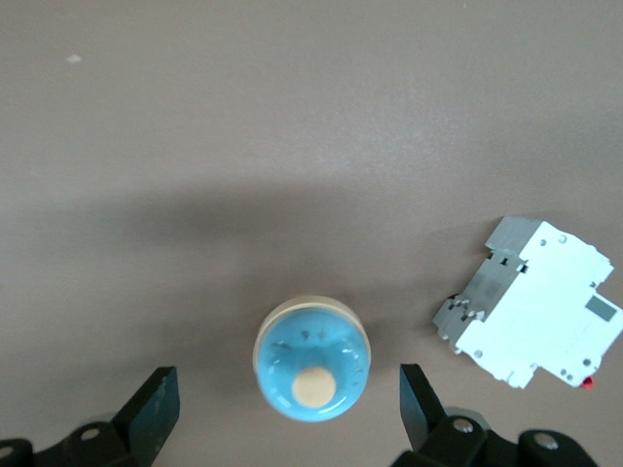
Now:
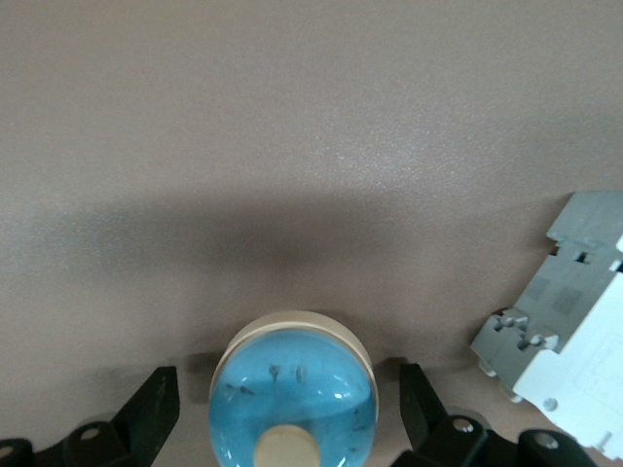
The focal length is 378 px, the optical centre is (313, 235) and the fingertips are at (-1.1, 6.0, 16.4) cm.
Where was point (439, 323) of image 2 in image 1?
[411, 304]
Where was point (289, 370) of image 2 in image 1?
[314, 334]
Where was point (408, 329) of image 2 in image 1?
[390, 307]
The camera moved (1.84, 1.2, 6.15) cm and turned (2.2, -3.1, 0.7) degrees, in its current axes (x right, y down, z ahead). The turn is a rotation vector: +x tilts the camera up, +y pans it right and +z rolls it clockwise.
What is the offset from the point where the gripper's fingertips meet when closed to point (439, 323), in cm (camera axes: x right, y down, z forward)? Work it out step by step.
Match in image 1: (411, 304)
Lens distortion: small
Without the rotation = (411, 304) rotated by (-2.2, 3.1, -0.7) degrees = (435, 319)
Shift in x = 435 − 439 = -4 px, too small to triangulate
Estimated depth ≈ 14.6 cm
Right of the camera = (x − centre x) × depth ÷ focal length = (439 − 313) × 14.6 ÷ 378 = 4.9 cm
Down from the camera = (y − centre y) × depth ÷ focal length = (323 − 235) × 14.6 ÷ 378 = 3.4 cm
Offset = (right, down, depth) − fingertips = (4.9, 3.4, 14.6) − (-1.1, 6.0, 16.4) = (6.0, -2.6, -1.8) cm
If I closed now, would that point be between the fingertips? no
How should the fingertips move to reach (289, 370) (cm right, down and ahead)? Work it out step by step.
Match in image 1: (314, 334)
Lens distortion: small
Without the rotation = (314, 334) rotated by (-2.2, 3.1, -0.7) degrees = (336, 350)
Shift in x = 336 − 289 = 47 px
Pixels from centre = 336 − 313 = 23 px
Depth = (focal length × move right − pixels from centre × move ahead) ÷ shift = (378 × 1.84 − 23 × 6.15) ÷ 47 = (695.52 − 141.45) ÷ 47 = 554.07 ÷ 47 = 11.8 cm
Right of the camera = (x − centre x) × depth ÷ focal length = (289 − 313) × 11.8 ÷ 378 = -0.7 cm
Down from the camera = (y − centre y) × depth ÷ focal length = (370 − 235) × 11.8 ÷ 378 = 4.2 cm
Offset = (right, down, depth) − fingertips = (-0.7, 4.2, 11.8) − (-1.1, 6.0, 16.4) = (0.4, -1.8, -4.6) cm
If I closed now, would that point be between the fingertips? no
